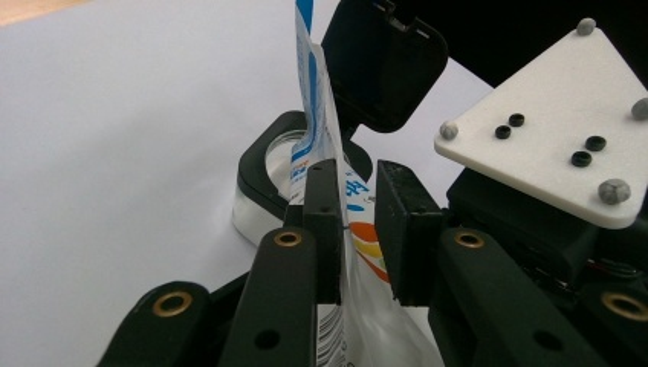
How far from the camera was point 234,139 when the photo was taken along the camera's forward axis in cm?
30.2

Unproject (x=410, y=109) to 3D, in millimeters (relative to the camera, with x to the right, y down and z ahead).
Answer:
(55, -48, 212)

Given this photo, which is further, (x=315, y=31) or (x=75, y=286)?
(x=315, y=31)

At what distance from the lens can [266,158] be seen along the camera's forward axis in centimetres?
20.5

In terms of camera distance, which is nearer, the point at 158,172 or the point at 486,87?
the point at 158,172

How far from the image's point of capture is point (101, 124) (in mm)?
272

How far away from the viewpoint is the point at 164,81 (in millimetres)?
313

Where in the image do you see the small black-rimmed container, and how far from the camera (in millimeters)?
(263,173), 198 millimeters

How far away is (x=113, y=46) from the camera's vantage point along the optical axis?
12.47 inches

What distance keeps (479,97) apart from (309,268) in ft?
1.52

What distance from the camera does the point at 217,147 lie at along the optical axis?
0.962 feet

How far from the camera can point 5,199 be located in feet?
0.73

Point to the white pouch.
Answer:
(347, 253)

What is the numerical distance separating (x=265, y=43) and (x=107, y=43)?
0.515ft

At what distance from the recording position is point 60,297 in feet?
0.67

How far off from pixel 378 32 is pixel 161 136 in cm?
19.8

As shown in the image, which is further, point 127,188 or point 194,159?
point 194,159

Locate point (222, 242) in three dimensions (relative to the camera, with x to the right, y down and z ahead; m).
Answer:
(-0.077, 0.045, 0.252)

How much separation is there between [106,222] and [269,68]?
0.22m
